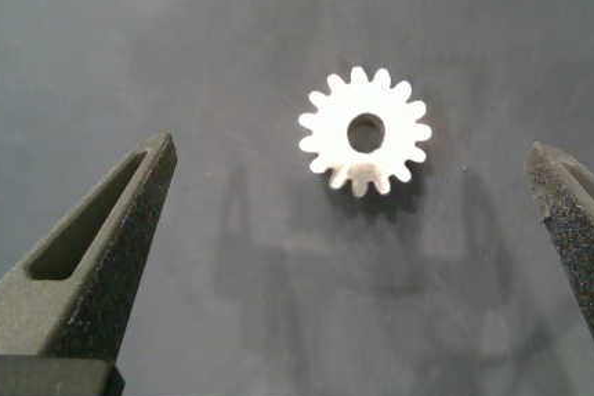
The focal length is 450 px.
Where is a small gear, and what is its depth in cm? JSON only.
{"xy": [363, 102], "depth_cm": 17.3}
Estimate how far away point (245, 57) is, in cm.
19.9
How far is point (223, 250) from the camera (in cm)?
20.0
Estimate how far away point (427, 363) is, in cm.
19.7
